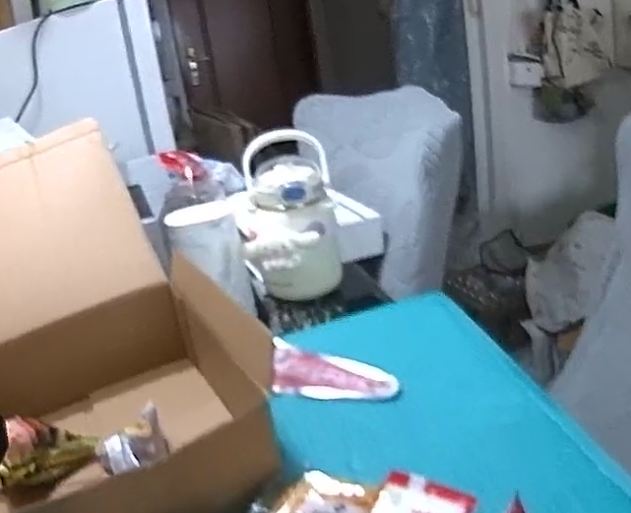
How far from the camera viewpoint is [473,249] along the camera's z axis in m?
2.04

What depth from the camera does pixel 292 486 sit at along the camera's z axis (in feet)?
1.20

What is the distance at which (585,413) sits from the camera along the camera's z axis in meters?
0.68

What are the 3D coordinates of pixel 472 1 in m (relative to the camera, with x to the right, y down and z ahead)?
(0.510, -0.883, 1.883)

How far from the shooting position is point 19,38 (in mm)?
1016

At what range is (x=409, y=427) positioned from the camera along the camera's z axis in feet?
1.47

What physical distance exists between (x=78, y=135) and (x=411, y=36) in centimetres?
179.8

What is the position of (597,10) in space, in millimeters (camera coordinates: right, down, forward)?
(1030, -982, 1995)

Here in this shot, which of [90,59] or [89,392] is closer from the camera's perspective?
[89,392]

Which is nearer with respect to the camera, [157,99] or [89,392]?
[89,392]

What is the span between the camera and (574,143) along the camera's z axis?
2142mm

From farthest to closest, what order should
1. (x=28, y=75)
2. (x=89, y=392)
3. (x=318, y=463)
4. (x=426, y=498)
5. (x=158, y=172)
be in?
(x=28, y=75) → (x=158, y=172) → (x=89, y=392) → (x=318, y=463) → (x=426, y=498)

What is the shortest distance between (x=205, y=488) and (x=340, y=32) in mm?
3620

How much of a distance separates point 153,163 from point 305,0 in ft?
10.89

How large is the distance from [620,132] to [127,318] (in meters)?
0.60

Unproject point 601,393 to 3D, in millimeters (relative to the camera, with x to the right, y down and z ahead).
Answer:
(347, 152, 663)

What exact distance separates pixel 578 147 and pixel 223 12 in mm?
2559

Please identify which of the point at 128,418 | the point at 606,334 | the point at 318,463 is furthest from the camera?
the point at 606,334

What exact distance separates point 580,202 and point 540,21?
0.72 m

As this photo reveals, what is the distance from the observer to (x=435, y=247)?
765 millimetres

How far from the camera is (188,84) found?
388.3 cm

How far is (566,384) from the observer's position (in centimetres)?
72.4
